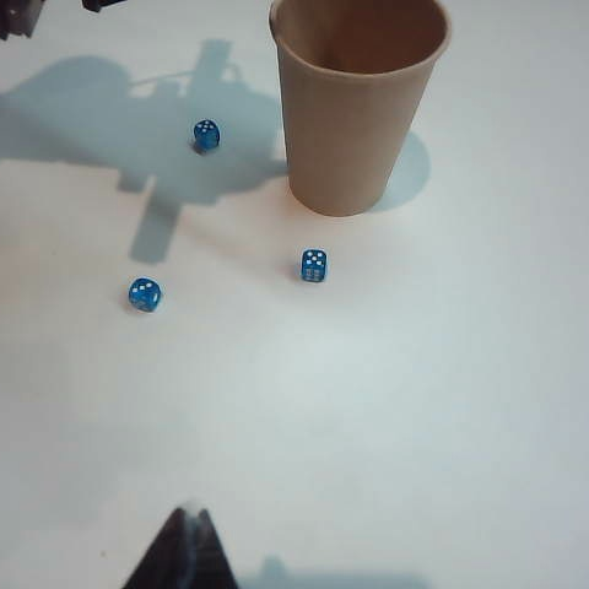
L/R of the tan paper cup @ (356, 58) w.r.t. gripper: Right
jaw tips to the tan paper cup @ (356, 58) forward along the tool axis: 9 in
